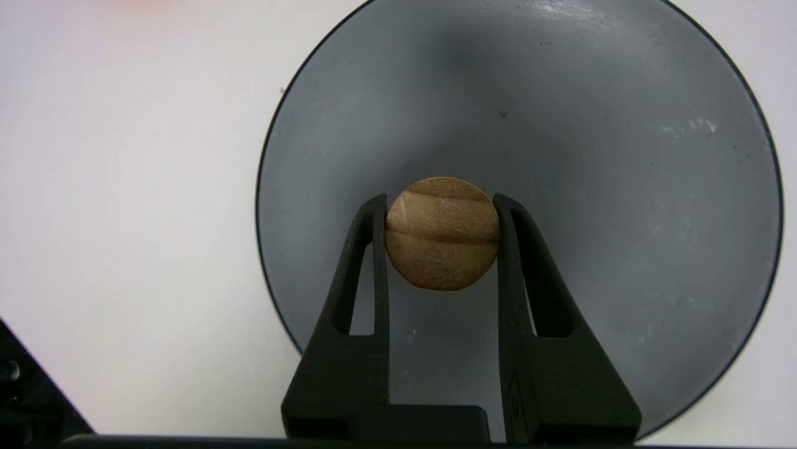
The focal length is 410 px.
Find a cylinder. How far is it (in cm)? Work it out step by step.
Position in the image: (443, 234)
Edges: (442, 176), (442, 290)
Size in the image = 290 - 176 = 114 px
Real size: about 3.9 cm
Distance = focal length * real size / size in the image = 410 * 3.9 / 114 = 14.0 cm
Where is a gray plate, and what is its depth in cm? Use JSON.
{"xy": [653, 219], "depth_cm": 19.2}
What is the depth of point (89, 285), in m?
0.21
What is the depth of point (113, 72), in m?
0.23
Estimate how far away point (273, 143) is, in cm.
20.1
